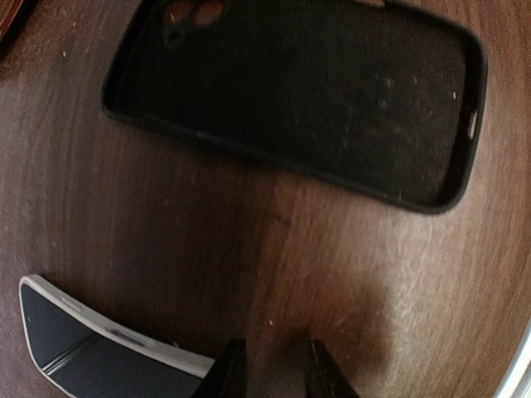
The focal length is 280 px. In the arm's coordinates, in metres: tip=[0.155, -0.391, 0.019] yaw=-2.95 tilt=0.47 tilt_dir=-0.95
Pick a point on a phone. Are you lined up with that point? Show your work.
Phone: at (93, 356)
Going straight down, the gripper lands at: (280, 341)
Offset right in the picture: about -0.096 m
Offset up in the picture: about -0.024 m
Picture right, in the arm's axes = (cos(yaw), sin(yaw)) = (cos(-2.95), sin(-2.95)) = (-0.982, -0.190)
Picture up, in the arm's axes = (-sin(yaw), cos(yaw)) = (0.190, -0.982)
Move = offset right * picture right + offset up * picture up = -0.096 * (-0.982, -0.190) + (-0.024) * (0.190, -0.982) = (0.090, 0.042) m
New position = tip + move = (0.155, -0.391) + (0.090, 0.042) = (0.245, -0.349) m
Distance to move = sqrt(0.090^2 + 0.042^2) = 0.099 m
Lined up (within 0.02 m)? 0.099 >= 0.02, so no
